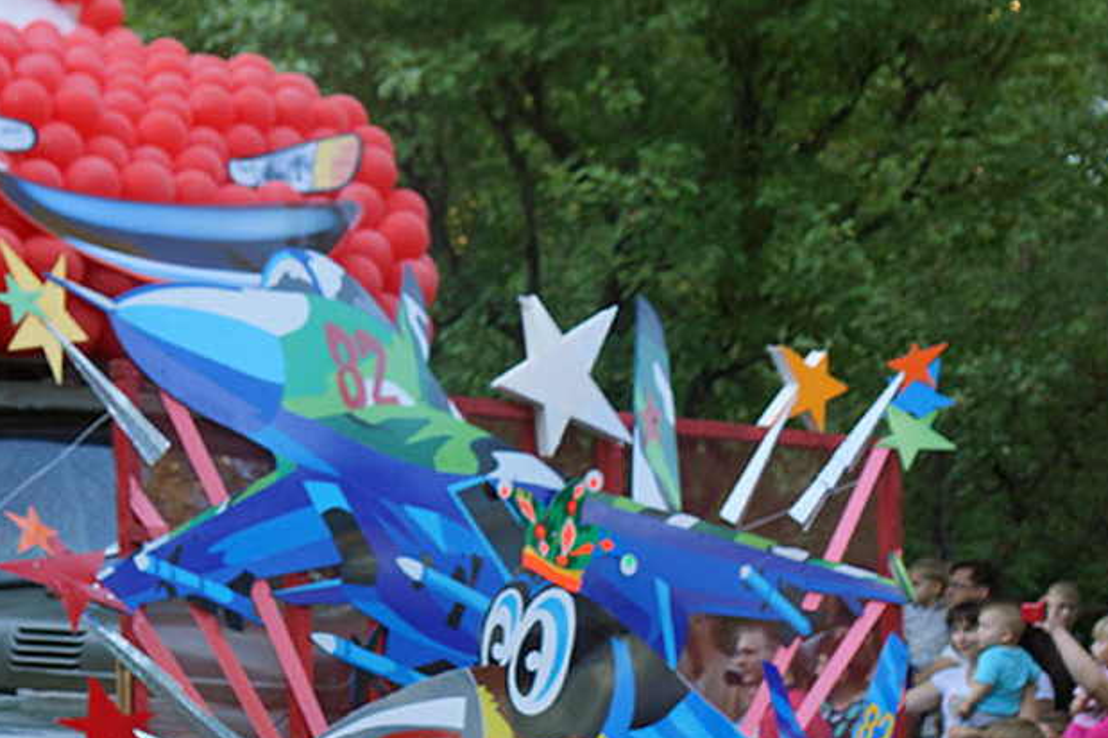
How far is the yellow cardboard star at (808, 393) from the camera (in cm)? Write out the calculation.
Edge pixels: (787, 346), (819, 431)
True size ≈ 24.3 cm
Apparent size = √((819 − 787)² + (431 − 346)²) = 91 px
Focal length ≈ 2630 px
Distance from the camera = focal length × true size ÷ apparent size = 2630 × 24.3 ÷ 91 = 702.3 cm
